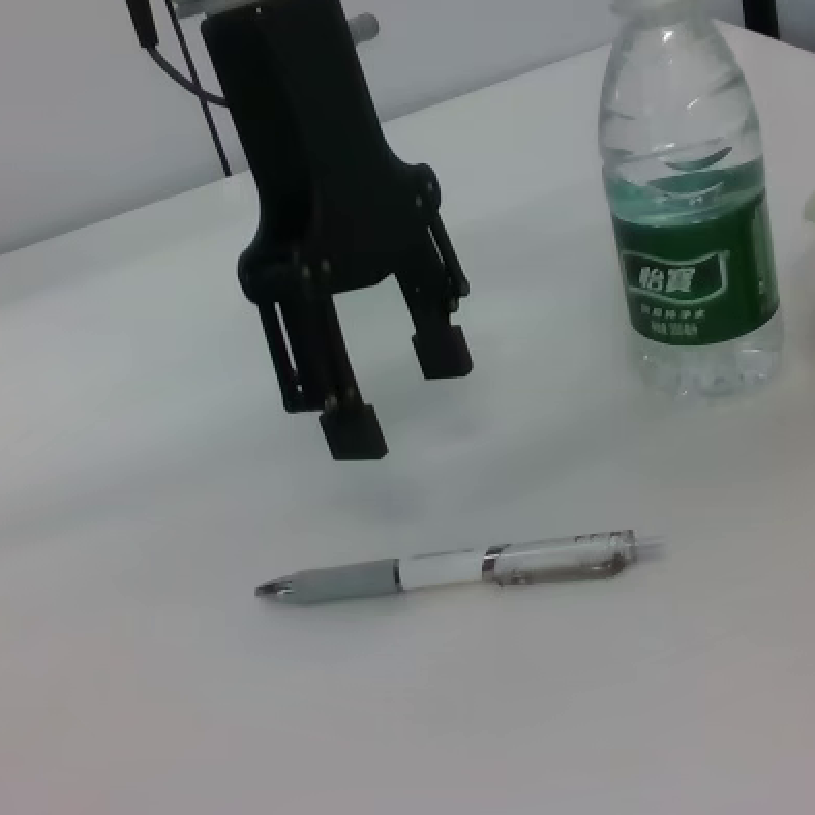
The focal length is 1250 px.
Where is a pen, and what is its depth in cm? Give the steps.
Pixel: (584, 557)
Opposite edges: (261, 596), (643, 550)
Size in the image = √((643 - 261)² + (596 - 550)²) = 385 px
Real size ≈ 14.1 cm
Distance from the camera = focal length × real size / size in the image = 1250 × 14.1 / 385 = 45.8 cm
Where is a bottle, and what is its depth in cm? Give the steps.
Pixel: (679, 127)
Opposite edges: (605, 175), (759, 158)
Size in the image = √((759 - 605)² + (175 - 158)²) = 155 px
Real size ≈ 5.5 cm
Distance from the camera = focal length × real size / size in the image = 1250 × 5.5 / 155 = 44.4 cm
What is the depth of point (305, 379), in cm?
41.9
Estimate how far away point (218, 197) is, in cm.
84.6
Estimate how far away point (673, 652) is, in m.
0.40
